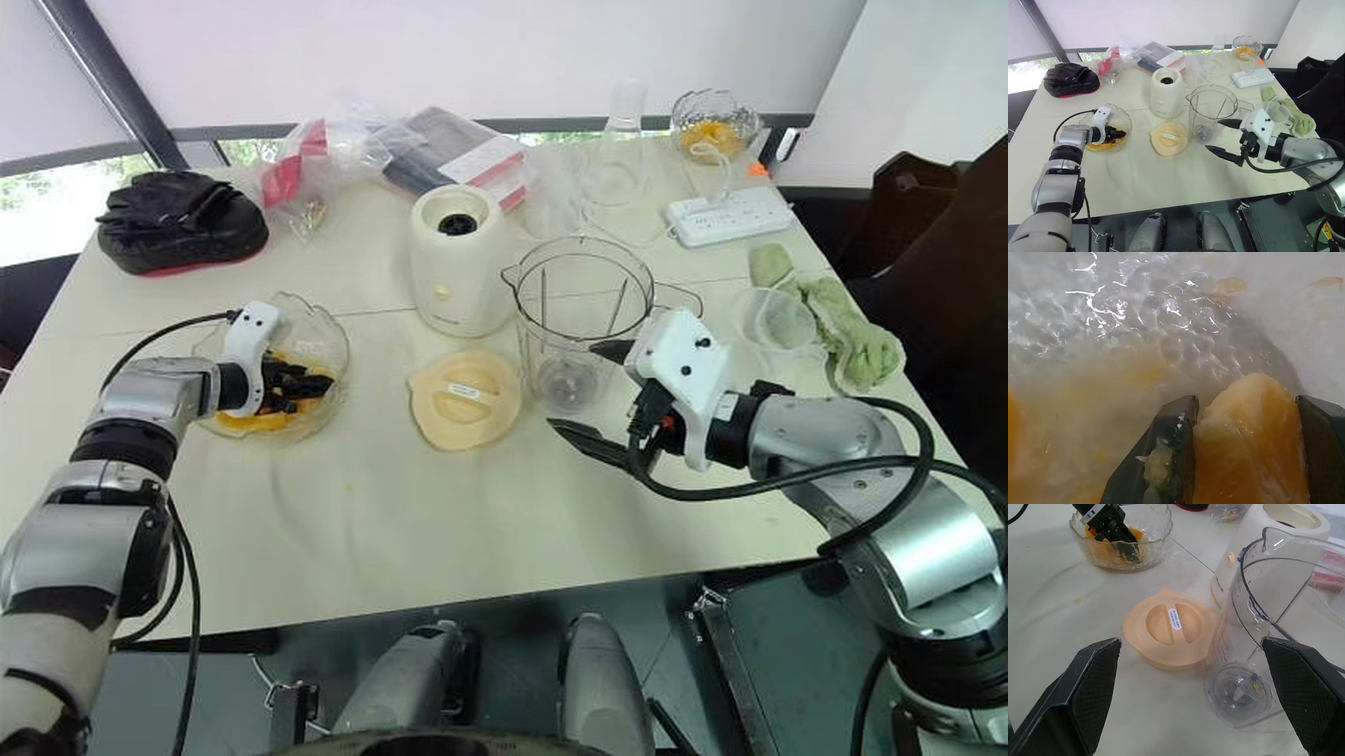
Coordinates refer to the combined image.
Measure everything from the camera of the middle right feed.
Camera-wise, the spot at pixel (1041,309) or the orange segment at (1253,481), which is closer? That's the orange segment at (1253,481).
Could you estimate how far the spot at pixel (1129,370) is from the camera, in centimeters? I'd say 10.8 centimeters.
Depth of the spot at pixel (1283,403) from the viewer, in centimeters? It's about 9.9 centimeters away.
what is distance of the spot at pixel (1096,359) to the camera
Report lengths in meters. Maybe 0.110 meters.
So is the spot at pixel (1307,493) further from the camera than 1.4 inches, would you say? Yes
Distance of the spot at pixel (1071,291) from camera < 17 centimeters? Yes
